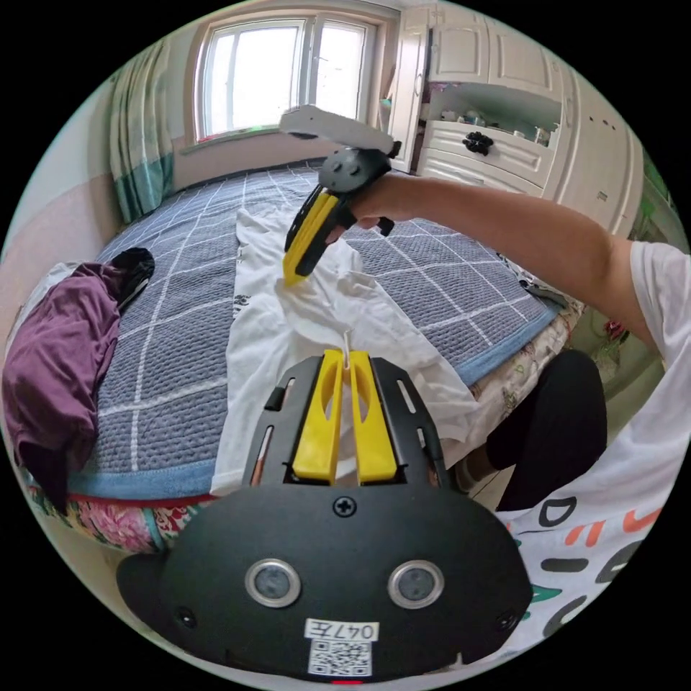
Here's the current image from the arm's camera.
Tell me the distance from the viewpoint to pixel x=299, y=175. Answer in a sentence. The depth is 1.057 m.
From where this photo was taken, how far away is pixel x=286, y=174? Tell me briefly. 1.081 m or so.
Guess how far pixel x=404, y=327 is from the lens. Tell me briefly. Estimated at 0.282 m.
